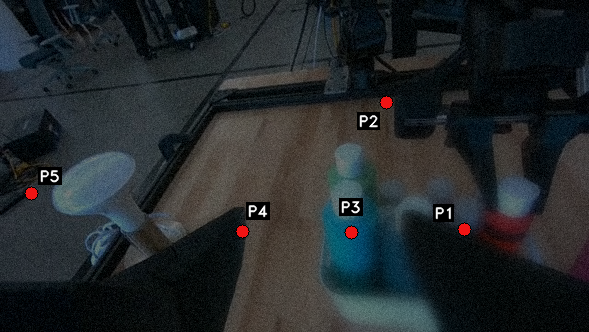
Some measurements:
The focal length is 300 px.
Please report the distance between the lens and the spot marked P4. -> The spot marked P4 sits about 4.0 inches away.
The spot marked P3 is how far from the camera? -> I'd say 9.8 inches.
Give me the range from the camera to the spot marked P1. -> The camera is 11.2 inches from the spot marked P1.
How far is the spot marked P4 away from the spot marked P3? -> Close to 6.5 inches.
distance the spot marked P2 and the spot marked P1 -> I get 15.5 inches.
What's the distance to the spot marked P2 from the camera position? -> 24.6 inches, roughly.
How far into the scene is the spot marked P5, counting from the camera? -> The spot marked P5 sits about 86.6 inches away.
